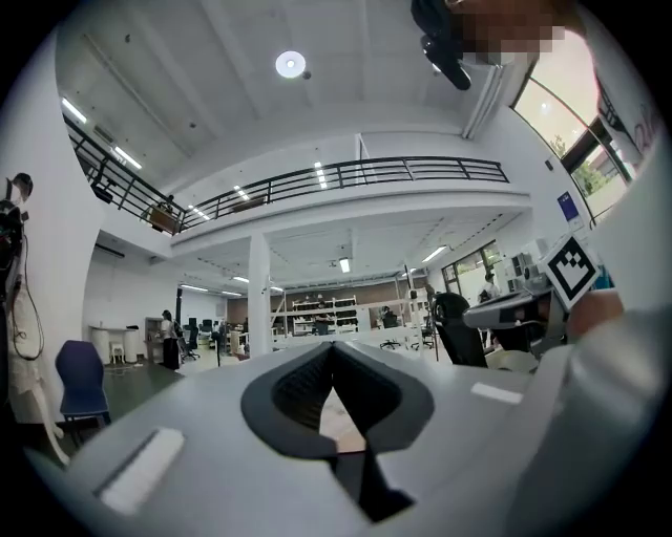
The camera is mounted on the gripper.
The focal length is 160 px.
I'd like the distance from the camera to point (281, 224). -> 89.2 inches.
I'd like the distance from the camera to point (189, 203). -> 211.1 inches.
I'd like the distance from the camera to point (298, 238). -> 126.3 inches.
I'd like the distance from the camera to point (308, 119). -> 128.3 inches.
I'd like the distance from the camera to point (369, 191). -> 85.0 inches.
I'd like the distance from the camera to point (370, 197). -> 86.4 inches.
